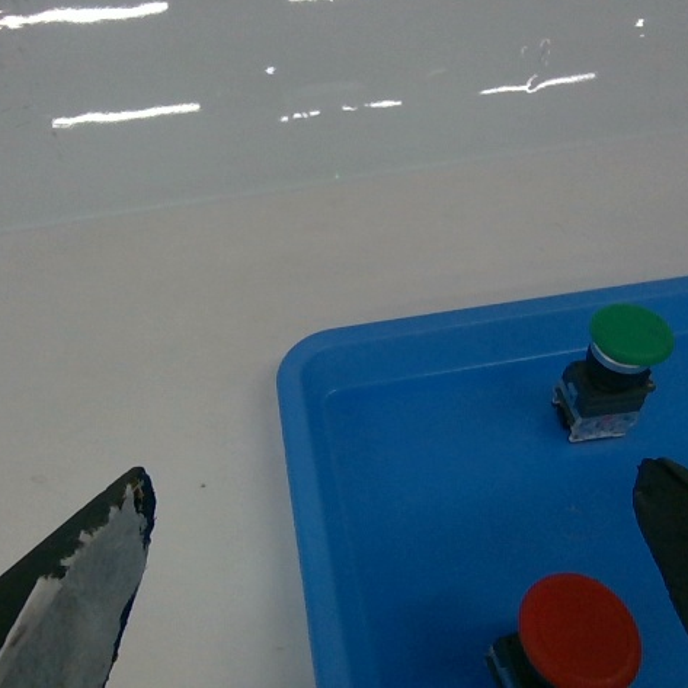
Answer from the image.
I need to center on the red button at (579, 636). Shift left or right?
Right.
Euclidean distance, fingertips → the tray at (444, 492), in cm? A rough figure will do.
22 cm.
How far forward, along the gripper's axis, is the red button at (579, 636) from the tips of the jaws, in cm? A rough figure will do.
4 cm.
